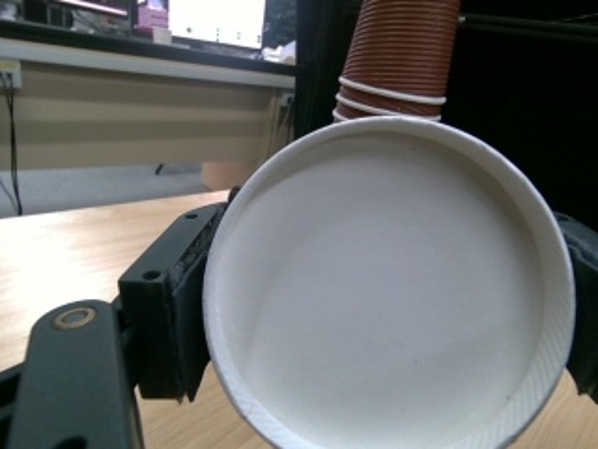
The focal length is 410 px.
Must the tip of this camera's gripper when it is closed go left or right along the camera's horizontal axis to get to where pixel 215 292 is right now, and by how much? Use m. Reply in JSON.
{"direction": "left", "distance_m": 0.035}

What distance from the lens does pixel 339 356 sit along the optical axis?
0.083 meters

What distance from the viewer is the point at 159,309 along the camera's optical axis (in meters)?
0.073

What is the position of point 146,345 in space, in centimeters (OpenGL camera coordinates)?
(-2.8, -2.2, -7.6)

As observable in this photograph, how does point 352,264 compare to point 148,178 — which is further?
point 148,178

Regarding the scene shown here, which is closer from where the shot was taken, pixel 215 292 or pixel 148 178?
pixel 215 292

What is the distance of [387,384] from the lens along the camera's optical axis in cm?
8.1

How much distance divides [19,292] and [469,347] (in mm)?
368

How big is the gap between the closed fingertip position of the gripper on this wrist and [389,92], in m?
0.216

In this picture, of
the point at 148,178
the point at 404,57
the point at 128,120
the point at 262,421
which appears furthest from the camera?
the point at 148,178

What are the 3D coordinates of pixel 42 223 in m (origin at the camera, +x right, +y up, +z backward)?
(-0.270, 0.001, -0.444)

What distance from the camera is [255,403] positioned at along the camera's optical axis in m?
0.077

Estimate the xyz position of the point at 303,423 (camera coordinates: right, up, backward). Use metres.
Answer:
(0.001, -0.040, -0.081)

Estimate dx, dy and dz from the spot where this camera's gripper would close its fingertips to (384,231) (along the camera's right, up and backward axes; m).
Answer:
(0.000, 0.005, 0.026)

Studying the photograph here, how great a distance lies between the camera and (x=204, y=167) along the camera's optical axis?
2449mm

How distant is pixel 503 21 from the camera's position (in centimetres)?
106.3

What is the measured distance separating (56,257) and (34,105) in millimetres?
1195

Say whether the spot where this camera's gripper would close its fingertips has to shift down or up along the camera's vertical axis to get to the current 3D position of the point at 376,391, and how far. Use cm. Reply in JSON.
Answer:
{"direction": "down", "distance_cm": 2.7}

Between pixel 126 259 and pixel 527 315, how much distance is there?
1.300ft

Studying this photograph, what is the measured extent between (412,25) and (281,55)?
6.307ft

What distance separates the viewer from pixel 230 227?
8.4cm

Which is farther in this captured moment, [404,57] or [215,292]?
[404,57]

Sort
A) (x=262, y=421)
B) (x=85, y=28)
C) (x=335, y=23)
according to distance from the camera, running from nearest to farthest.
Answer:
(x=262, y=421), (x=335, y=23), (x=85, y=28)

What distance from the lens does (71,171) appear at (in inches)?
91.03

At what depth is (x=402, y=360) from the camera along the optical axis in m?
0.082

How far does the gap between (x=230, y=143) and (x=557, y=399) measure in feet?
5.601

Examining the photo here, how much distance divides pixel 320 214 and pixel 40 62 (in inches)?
60.41
